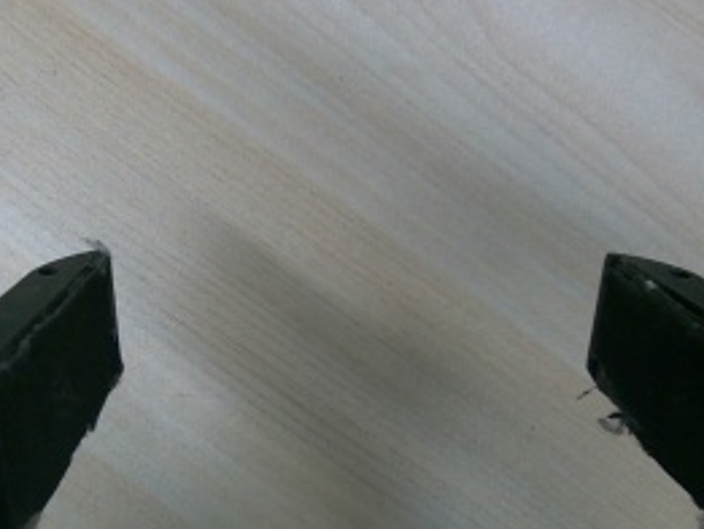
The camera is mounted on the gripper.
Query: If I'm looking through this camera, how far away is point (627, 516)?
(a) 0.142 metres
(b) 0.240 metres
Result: a
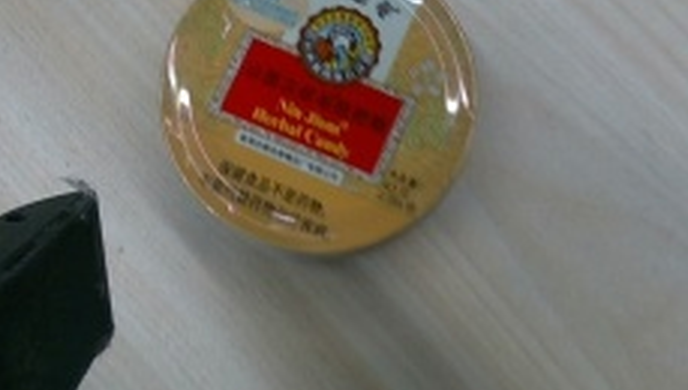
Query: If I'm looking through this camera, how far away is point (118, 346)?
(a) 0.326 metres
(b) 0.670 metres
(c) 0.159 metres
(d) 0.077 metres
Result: c
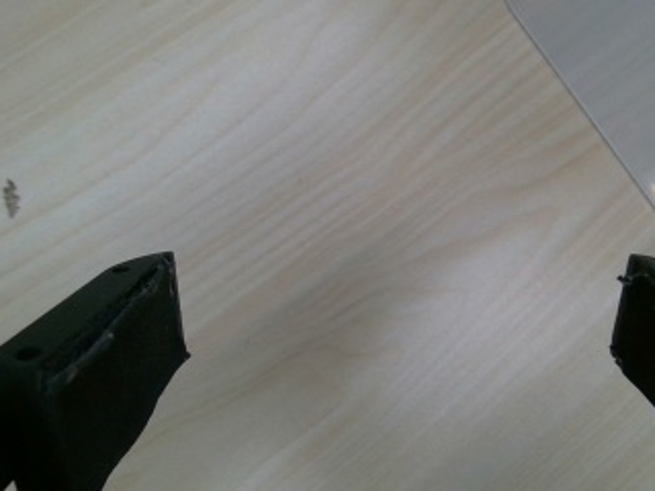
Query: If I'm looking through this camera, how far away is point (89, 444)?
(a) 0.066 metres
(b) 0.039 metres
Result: a
